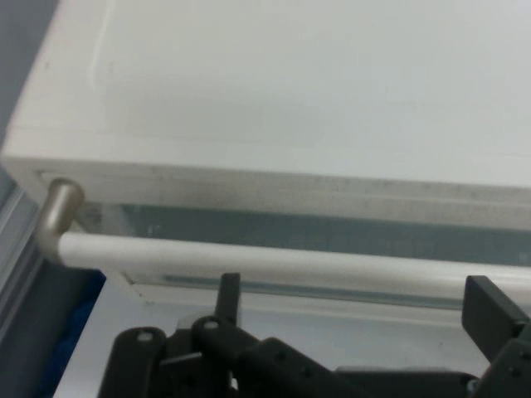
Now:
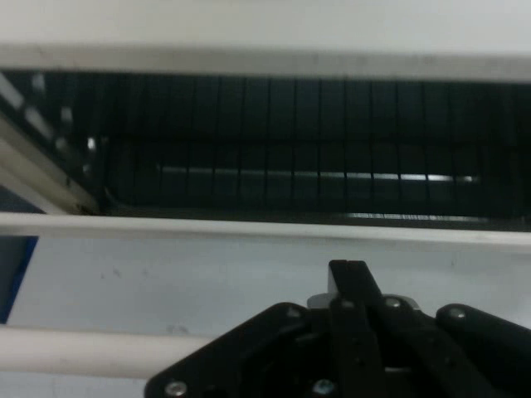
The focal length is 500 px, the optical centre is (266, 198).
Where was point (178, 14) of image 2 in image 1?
[241, 151]
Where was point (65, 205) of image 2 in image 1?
[130, 273]
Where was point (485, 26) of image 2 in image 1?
[427, 165]
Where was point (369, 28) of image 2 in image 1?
[356, 164]
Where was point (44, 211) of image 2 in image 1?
[112, 278]
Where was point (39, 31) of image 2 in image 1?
[158, 157]
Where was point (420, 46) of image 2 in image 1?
[387, 175]
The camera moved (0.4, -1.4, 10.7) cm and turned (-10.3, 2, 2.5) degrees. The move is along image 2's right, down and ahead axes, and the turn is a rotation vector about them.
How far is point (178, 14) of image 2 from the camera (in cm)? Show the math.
Match in image 1: (241, 151)
Lens distortion: small
With the camera's turn undone = (241, 151) rotated by (10.3, -2, -2.5) degrees = (218, 59)
Parallax in y = 59 − 14 = 45 px
Pixels from centre = 59 − 198 = -139 px
Depth = (focal length × move down − pixels from centre × move ahead) ÷ parallax = (500 × (-1.4) − (-139) × 10.7) ÷ 45 = (-700 − (-1487.3)) ÷ 45 = 787.3 ÷ 45 = 17.5 cm
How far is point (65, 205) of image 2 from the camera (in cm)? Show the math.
Match in image 1: (130, 273)
Lens distortion: small
With the camera's turn undone = (130, 273) rotated by (10.3, -2, -2.5) degrees = (114, 189)
Parallax in x = 114 − 65 = 49 px
Pixels from centre = 114 − 266 = -152 px
Depth = (focal length × move right − pixels from centre × move ahead) ÷ parallax = (500 × 0.4 − (-152) × 10.7) ÷ 49 = (200 − (-1626.4)) ÷ 49 = 1826.4 ÷ 49 = 37.3 cm
